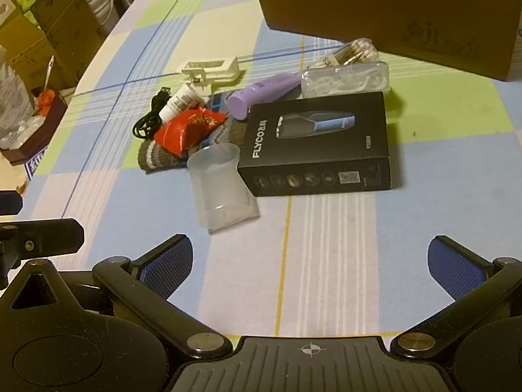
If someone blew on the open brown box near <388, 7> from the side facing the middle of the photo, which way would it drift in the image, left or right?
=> right
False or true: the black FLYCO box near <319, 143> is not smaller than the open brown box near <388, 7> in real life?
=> false
